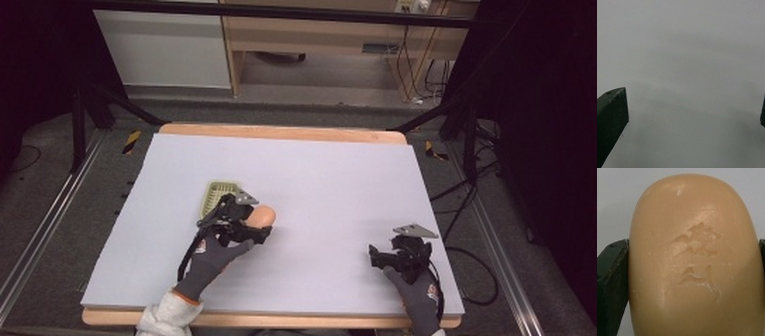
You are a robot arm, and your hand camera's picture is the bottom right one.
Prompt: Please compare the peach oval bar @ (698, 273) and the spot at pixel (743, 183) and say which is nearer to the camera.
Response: It looks like the peach oval bar @ (698, 273) is nearer.

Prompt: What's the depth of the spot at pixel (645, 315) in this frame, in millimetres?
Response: Roughly 78 millimetres from the viewpoint.

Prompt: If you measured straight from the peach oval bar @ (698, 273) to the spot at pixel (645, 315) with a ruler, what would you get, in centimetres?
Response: My estimate is 2.4 centimetres.

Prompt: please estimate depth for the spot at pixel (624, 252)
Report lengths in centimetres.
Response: Somewhere near 8.8 centimetres.

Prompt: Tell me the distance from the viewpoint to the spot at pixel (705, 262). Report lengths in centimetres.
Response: 8.1 centimetres from the camera.

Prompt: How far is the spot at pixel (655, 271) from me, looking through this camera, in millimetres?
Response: The depth is 80 millimetres.

